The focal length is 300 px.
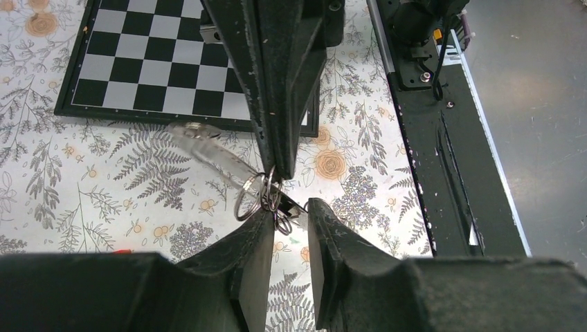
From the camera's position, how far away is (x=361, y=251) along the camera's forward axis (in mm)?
82

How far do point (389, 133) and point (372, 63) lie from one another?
0.369 feet

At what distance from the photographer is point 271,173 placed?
131mm

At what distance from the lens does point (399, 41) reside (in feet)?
1.451

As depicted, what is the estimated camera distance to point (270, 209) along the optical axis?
139 millimetres

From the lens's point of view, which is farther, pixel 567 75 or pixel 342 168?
pixel 567 75

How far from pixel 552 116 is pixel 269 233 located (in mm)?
520

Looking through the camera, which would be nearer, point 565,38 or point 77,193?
point 77,193

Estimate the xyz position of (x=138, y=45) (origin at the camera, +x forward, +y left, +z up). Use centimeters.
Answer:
(38.5, 20.4, 16.1)

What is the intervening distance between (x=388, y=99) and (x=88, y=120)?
40.1cm

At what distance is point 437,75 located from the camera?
0.398 m

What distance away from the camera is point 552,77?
46.6 centimetres

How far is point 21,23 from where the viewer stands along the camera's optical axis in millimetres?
398

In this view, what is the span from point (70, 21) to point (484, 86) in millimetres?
604

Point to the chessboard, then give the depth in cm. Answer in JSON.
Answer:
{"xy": [138, 69], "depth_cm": 37.5}

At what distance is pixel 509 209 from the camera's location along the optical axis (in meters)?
0.393

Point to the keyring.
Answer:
(251, 197)

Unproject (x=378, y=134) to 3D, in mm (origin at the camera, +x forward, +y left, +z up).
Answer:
(408, -115, 48)
